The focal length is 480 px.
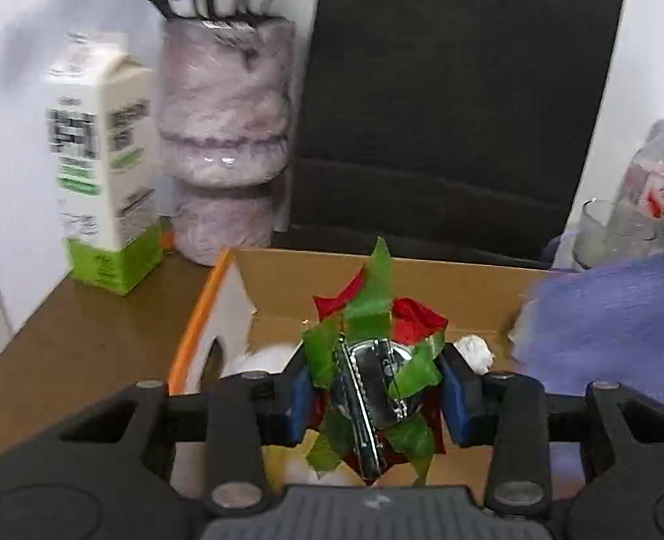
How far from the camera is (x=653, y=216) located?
17.66 inches

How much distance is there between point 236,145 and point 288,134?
2.11 inches

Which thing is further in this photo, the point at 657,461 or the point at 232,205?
the point at 232,205

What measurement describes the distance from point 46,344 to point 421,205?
0.358 metres

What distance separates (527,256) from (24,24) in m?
0.674

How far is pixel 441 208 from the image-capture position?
1.386 feet

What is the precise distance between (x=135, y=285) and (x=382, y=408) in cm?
38.3

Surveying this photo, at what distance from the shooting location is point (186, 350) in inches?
11.33

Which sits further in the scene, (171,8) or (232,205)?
(232,205)

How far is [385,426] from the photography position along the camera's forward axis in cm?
12.1

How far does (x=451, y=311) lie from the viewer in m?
0.419

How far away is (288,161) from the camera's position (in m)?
0.449

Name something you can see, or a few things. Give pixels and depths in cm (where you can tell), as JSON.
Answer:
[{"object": "milk carton", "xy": [104, 164], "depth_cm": 36.0}, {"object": "black paper bag", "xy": [462, 106], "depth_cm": 37.3}, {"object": "glass", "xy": [604, 232]}, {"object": "open cardboard box", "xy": [448, 285], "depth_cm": 40.6}]

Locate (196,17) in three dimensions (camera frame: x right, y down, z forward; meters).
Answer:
(-0.118, -0.208, 0.354)

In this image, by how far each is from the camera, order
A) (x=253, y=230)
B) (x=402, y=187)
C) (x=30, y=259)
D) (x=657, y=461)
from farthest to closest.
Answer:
(x=30, y=259), (x=253, y=230), (x=402, y=187), (x=657, y=461)

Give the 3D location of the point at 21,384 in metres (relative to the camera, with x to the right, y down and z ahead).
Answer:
(-0.253, 0.096, 0.325)

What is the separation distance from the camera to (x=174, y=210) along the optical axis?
0.482 meters

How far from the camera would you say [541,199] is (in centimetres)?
40.0
